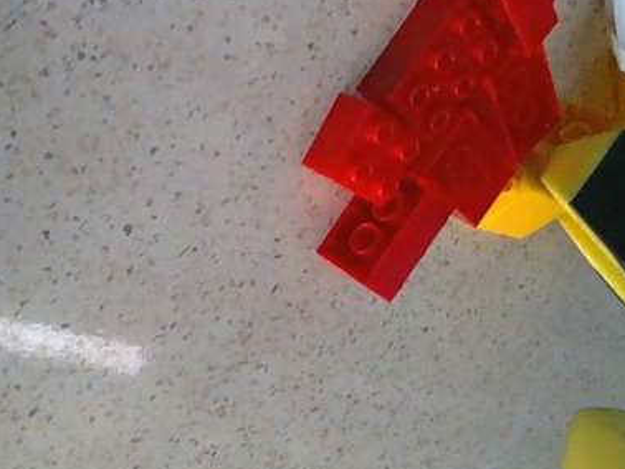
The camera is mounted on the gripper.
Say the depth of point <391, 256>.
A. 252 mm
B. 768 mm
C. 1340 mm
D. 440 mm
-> A
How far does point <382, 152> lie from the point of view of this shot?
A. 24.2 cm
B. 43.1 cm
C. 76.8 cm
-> A
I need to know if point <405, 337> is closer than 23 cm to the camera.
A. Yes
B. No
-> B
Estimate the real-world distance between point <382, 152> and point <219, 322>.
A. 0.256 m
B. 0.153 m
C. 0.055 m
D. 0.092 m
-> D
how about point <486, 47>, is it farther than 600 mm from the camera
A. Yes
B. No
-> B
